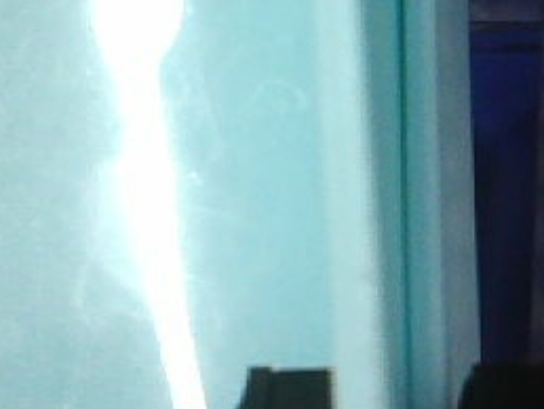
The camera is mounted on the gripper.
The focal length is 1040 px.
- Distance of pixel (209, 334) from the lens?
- 0.182 metres
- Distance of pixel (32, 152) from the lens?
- 0.186 metres
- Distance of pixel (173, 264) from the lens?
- 0.182 metres
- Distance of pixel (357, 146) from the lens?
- 0.084 metres
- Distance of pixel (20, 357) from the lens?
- 0.191 metres
